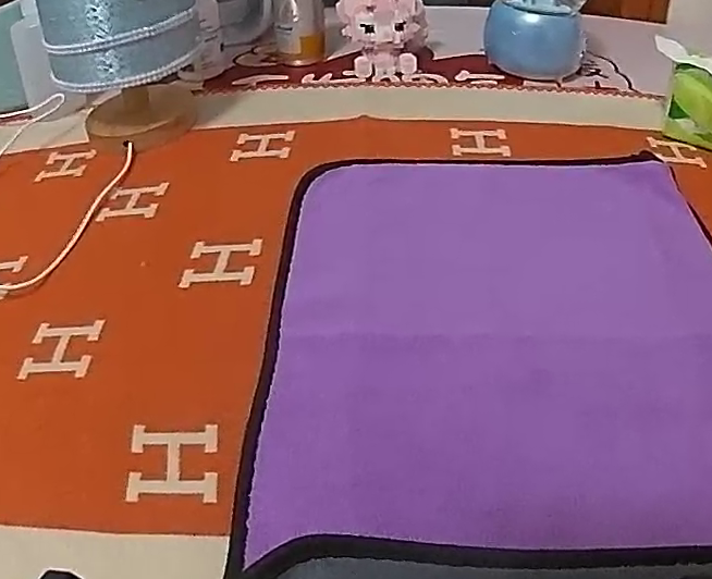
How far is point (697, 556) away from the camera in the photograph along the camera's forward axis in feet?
0.768

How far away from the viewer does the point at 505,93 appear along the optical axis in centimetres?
60.0

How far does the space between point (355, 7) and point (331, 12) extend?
7.97 inches

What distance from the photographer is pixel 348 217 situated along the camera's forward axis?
0.446 metres

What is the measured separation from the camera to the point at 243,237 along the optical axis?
442 millimetres

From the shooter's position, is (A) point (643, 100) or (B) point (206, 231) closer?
(B) point (206, 231)

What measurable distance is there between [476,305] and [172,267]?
193 millimetres

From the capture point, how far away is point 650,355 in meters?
0.348

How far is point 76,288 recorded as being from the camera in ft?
1.357

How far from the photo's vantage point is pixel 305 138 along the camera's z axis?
1.765 ft

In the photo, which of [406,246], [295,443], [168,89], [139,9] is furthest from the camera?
[168,89]

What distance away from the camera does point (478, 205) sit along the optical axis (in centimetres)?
45.2

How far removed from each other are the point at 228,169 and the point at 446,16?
0.409 meters

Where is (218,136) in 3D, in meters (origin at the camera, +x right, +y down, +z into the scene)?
(-0.116, -0.132, 0.552)

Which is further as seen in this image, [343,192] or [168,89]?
[168,89]

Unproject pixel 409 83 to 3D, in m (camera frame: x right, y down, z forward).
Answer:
(0.050, -0.198, 0.617)

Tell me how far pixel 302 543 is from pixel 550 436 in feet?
0.455

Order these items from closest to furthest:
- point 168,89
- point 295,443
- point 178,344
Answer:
1. point 295,443
2. point 178,344
3. point 168,89

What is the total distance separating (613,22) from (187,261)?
65.9 cm

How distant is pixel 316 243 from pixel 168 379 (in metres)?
0.131

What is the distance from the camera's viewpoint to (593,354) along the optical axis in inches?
13.80

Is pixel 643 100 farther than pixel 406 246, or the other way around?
pixel 643 100

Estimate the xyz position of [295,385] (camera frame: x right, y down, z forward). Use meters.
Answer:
(-0.031, 0.049, 0.341)
